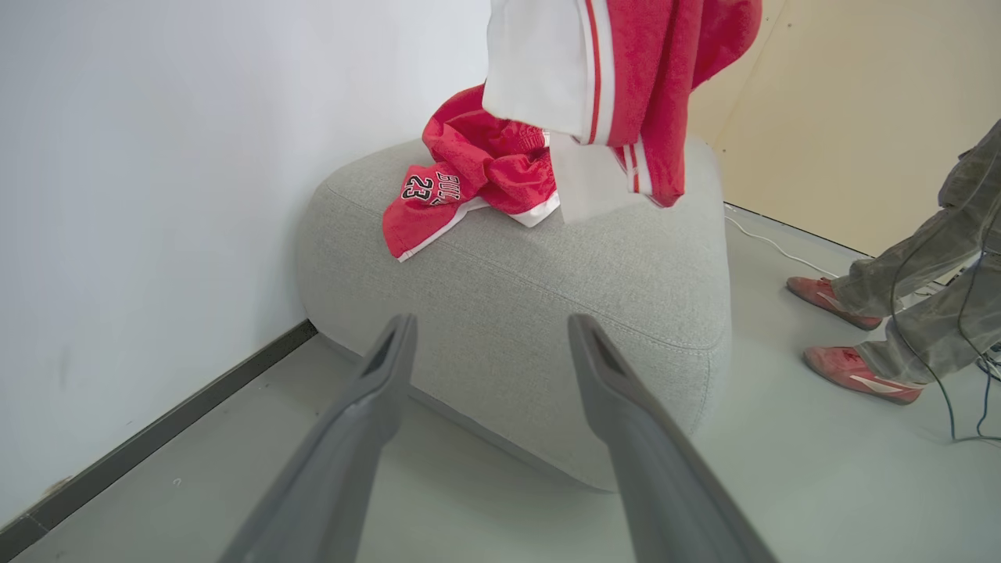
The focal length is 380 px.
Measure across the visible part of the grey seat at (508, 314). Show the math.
Actual size ≈ 55.0 cm
Opposite edges: (305, 314), (730, 315)
Apparent size = √((730 - 305)² + (315 - 314)²) = 425 px
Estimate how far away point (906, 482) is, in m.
0.687
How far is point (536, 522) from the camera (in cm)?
51.2
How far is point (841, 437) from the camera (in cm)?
75.4
